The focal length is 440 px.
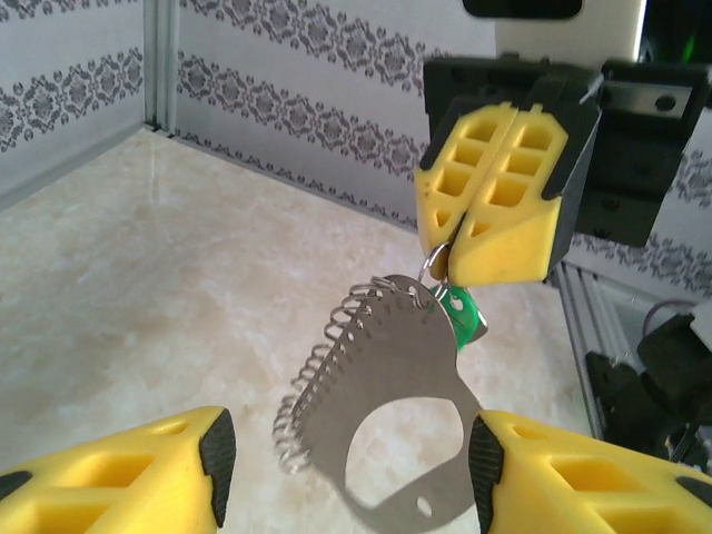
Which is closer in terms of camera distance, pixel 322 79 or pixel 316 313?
pixel 316 313

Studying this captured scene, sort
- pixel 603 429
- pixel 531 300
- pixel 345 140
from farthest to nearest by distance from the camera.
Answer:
pixel 345 140, pixel 531 300, pixel 603 429

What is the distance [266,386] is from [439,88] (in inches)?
12.47

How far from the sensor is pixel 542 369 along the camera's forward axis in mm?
536

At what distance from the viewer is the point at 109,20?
58.5 centimetres

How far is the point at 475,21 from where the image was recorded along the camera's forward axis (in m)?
0.58

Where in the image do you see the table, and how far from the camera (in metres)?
[134, 289], 0.453 metres

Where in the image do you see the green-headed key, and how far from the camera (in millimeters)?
[461,312], 153 millimeters

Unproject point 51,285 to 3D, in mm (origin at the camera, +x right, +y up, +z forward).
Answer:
(-293, -15, 428)

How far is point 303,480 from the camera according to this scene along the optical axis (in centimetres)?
35.9

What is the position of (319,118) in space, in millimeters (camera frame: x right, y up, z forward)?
(-46, 246, 706)

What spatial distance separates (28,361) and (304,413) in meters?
0.31

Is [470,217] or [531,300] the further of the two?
[531,300]

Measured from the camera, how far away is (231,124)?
29.48 inches

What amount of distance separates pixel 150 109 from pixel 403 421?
65.1cm

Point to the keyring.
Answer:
[406,356]

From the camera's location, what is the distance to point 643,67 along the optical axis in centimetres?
15.4

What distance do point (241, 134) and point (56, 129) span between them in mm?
279

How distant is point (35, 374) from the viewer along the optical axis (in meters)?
0.36

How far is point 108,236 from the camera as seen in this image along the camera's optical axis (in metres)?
0.50
